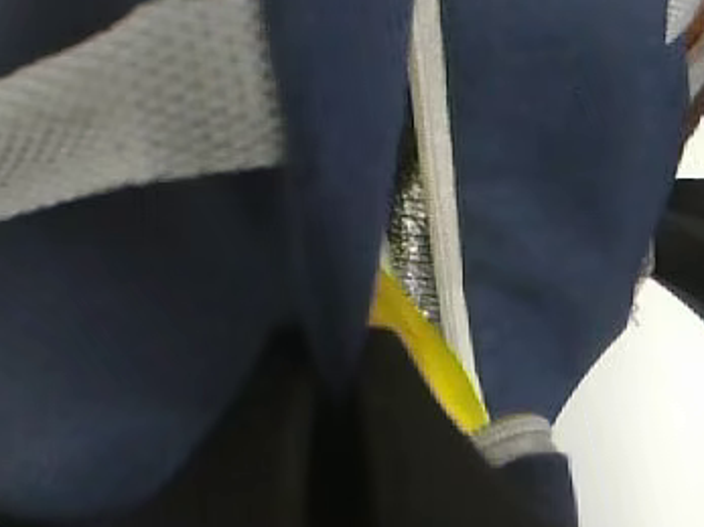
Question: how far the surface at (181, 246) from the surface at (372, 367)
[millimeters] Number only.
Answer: 33

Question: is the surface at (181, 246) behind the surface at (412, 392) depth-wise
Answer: Yep.

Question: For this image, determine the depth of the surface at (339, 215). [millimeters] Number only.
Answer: 110

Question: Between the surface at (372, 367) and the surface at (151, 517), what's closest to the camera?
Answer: surface at (151, 517)

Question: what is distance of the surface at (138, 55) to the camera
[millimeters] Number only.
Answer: 102

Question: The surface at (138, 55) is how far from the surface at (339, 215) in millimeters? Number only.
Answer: 28

